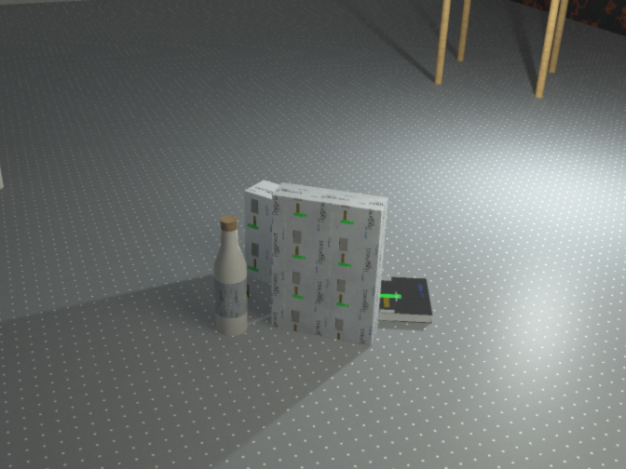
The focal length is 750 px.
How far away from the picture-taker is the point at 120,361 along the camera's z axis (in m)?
1.332

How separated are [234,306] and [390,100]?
1533 millimetres

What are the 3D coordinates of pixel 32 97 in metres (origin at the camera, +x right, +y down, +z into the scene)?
(-0.995, -0.487, 2.644)

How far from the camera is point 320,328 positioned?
1.409 metres

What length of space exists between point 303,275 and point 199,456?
1.254ft

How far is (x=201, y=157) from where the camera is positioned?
2.186m

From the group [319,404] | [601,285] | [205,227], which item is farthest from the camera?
[205,227]

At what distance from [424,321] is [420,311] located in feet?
0.069

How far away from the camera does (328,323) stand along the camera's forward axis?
139.9cm

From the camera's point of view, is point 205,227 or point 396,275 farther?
point 205,227

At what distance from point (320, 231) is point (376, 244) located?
10.0 centimetres

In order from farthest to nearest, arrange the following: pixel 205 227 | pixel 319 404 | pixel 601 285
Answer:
pixel 205 227 > pixel 601 285 > pixel 319 404

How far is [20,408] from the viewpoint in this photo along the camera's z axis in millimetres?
1214

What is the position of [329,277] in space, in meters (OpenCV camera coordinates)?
(0.029, 0.078, 1.354)

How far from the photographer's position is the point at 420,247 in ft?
5.701

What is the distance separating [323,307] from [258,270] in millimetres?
244

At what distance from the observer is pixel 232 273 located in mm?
1347

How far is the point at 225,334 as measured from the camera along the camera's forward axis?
141.0cm

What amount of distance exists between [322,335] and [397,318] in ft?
0.516

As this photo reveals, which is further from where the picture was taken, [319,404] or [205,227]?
[205,227]

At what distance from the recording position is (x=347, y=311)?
4.513ft

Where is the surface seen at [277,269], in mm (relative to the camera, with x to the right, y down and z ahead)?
(-66, 64, 1377)
